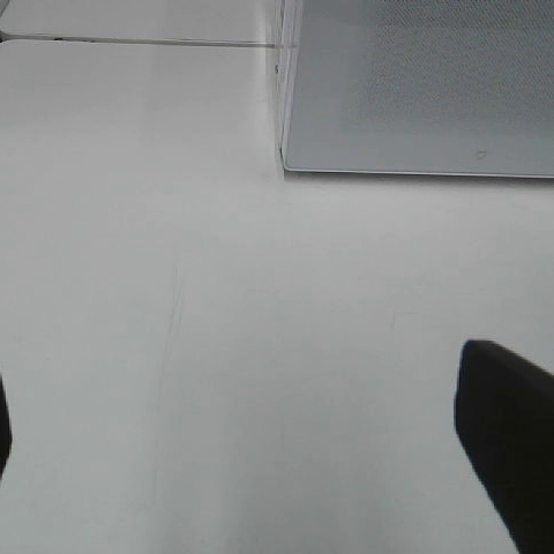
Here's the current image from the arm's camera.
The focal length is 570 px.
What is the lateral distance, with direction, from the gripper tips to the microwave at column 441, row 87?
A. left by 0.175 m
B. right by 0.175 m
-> B
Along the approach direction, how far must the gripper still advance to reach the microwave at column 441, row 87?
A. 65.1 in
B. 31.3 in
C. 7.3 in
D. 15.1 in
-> D
